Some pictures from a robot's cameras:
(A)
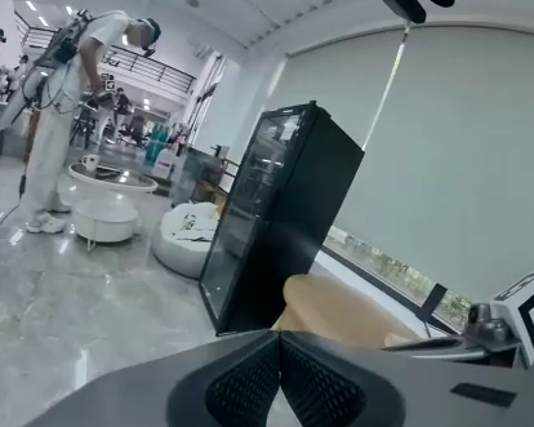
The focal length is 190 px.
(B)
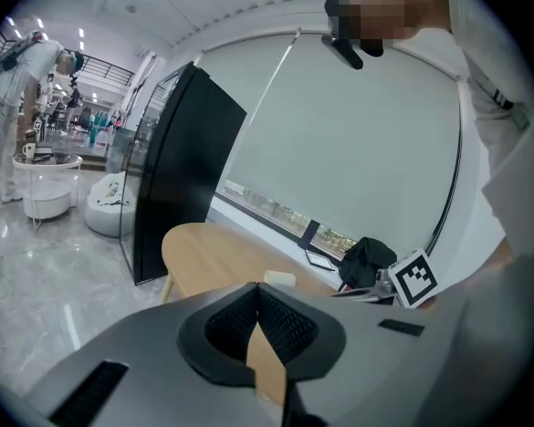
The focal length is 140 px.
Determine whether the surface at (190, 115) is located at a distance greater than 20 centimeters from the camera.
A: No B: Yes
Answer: B
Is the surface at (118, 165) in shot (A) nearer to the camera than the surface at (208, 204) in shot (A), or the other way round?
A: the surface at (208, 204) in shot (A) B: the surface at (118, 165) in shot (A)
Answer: A
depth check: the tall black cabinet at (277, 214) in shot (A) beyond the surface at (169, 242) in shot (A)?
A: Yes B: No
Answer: B
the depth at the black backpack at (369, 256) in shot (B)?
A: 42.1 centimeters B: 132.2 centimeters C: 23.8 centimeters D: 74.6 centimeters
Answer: D
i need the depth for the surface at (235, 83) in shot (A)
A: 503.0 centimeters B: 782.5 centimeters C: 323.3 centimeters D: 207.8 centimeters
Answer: C
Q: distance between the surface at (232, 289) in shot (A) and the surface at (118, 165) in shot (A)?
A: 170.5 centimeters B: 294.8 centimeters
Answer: B
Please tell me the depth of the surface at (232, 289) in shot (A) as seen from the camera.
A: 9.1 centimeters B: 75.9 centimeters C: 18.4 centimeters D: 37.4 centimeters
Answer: B
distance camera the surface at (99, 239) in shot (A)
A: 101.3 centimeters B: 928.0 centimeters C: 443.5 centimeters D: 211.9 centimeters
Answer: A
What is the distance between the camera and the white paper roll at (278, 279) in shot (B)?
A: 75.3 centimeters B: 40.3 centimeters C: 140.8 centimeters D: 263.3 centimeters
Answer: B
